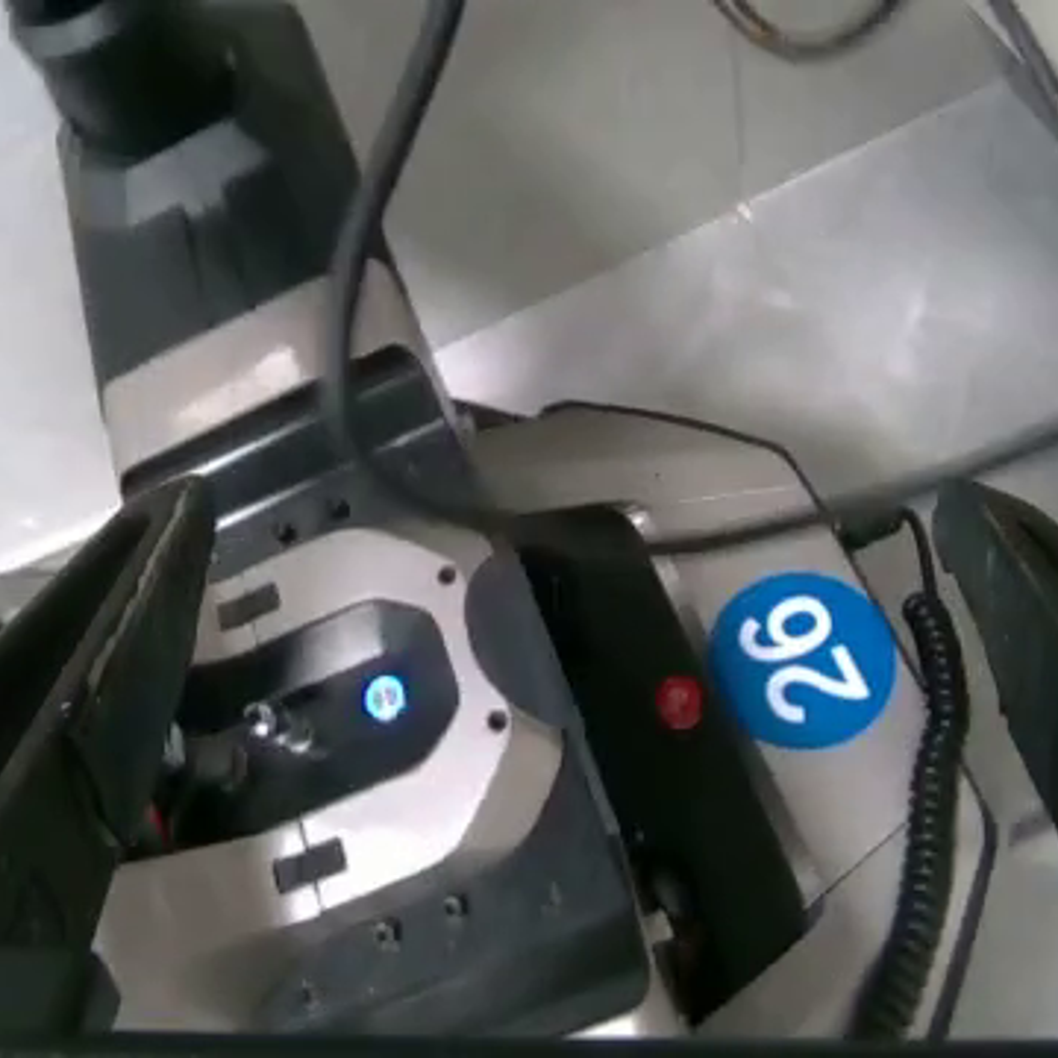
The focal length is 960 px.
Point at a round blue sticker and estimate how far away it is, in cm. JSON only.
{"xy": [803, 662], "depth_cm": 51.1}
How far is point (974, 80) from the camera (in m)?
0.879
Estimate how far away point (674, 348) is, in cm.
90.0
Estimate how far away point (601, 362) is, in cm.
91.8
